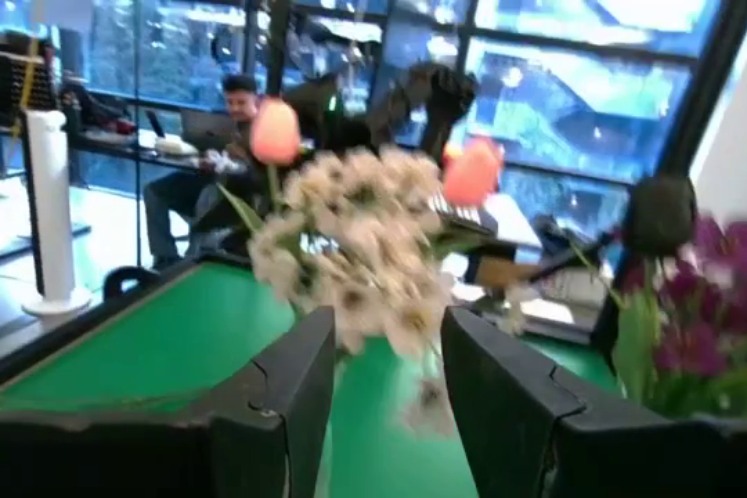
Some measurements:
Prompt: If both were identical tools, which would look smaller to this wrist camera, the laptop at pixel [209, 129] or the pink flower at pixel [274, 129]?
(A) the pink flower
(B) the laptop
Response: (B) the laptop

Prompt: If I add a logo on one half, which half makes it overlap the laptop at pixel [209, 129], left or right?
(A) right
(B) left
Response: (B) left

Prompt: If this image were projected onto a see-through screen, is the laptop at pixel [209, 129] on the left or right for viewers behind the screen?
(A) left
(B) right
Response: (B) right

